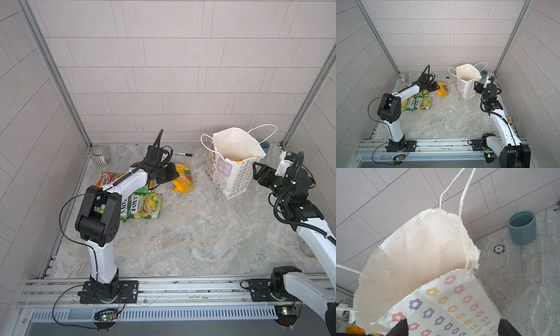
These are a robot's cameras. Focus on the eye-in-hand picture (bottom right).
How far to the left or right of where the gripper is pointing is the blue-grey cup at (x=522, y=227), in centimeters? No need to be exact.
21 cm right
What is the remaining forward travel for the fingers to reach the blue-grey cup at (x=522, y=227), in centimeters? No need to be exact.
around 29 cm
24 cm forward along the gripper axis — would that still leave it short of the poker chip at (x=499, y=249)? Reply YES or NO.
YES
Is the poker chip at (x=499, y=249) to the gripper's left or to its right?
right
